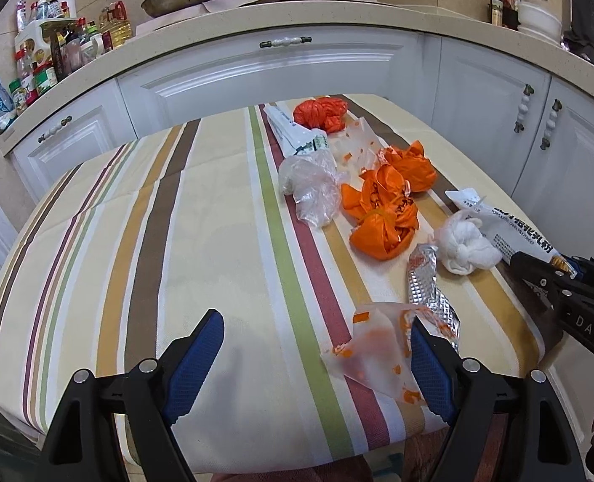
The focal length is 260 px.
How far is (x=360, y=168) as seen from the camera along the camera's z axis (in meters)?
0.25

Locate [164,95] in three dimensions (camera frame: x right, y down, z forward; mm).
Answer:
(-310, -335, 475)

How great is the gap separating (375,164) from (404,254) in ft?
0.34

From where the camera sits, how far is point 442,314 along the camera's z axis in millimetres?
129

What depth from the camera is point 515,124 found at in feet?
1.26

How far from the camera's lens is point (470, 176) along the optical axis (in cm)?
24.2

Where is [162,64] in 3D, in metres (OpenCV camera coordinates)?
(-0.301, -0.388, 0.416)

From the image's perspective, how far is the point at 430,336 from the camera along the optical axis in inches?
3.41

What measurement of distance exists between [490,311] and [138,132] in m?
0.72

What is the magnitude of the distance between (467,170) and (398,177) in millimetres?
149

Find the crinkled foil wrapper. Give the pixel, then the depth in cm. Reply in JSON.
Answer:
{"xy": [426, 282], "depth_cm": 14.3}

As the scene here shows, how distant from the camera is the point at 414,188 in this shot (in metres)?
0.21

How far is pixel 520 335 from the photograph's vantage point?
0.391 ft

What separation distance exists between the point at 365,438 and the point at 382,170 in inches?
6.88

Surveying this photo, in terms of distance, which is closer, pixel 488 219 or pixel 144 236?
pixel 488 219

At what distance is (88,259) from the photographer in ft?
0.71

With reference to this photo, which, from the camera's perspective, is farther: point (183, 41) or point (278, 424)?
point (183, 41)

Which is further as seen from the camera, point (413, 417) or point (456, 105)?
point (456, 105)

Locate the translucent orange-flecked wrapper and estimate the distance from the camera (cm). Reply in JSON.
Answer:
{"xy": [369, 353], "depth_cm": 11.4}
